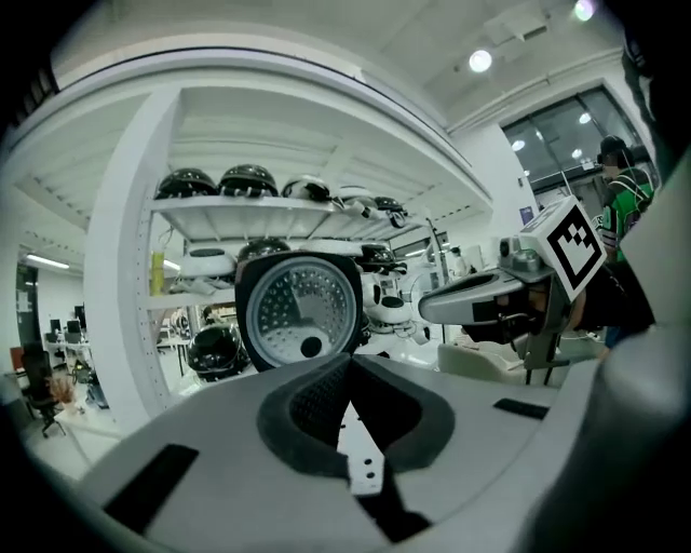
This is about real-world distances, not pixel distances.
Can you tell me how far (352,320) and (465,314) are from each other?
27.3 cm

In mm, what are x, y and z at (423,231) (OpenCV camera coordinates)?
(2442, -1349, 4909)

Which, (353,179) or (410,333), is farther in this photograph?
(353,179)

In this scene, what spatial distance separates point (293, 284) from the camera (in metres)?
0.298

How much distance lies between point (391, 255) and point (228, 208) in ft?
3.231

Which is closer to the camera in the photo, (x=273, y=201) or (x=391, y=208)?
(x=273, y=201)

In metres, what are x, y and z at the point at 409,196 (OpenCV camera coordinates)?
(1.193, -1.500, 2.880)

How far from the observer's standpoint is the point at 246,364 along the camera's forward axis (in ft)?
2.436

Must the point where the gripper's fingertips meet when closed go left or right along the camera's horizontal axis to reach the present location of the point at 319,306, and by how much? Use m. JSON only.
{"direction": "left", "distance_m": 0.069}

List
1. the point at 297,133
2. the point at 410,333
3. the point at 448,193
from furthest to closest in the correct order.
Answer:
the point at 448,193, the point at 297,133, the point at 410,333

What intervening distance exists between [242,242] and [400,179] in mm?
2400

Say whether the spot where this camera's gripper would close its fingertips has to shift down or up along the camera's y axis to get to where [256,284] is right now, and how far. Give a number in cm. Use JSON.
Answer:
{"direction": "up", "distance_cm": 3.5}

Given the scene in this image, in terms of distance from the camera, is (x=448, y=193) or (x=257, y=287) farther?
(x=448, y=193)

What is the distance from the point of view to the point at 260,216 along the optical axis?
837 mm

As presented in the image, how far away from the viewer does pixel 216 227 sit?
0.834 m

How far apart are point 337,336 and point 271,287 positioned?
18.6cm

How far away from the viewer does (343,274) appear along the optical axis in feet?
1.168

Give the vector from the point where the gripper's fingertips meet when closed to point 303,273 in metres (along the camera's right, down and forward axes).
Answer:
(-0.093, -0.053, 0.198)

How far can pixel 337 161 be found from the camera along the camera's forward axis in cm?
165.5

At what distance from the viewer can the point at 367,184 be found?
2.369 metres

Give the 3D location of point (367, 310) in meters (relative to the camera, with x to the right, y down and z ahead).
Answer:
(0.148, 0.281, 1.207)

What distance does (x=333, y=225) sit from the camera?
1.194 m

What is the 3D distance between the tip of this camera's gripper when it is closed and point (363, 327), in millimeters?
888

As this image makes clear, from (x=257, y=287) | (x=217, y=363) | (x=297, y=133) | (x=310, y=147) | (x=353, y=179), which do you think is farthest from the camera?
(x=353, y=179)

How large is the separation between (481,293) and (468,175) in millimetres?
3298

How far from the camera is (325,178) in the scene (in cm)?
191.6

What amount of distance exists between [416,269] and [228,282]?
3.996ft
